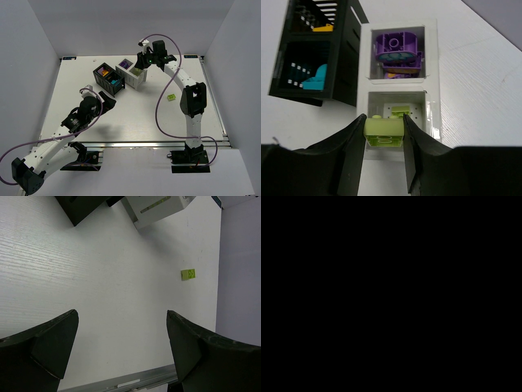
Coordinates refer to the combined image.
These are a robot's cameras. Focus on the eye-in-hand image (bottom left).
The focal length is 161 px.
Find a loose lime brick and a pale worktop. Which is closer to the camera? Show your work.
Loose lime brick: at (187, 274), depth ~ 50.9 cm
Pale worktop: at (102, 278), depth ~ 33.6 cm
Comparison: 33.6 < 50.9
Closer: pale worktop
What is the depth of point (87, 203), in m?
0.24
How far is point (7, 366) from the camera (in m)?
0.06
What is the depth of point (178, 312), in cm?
51.4
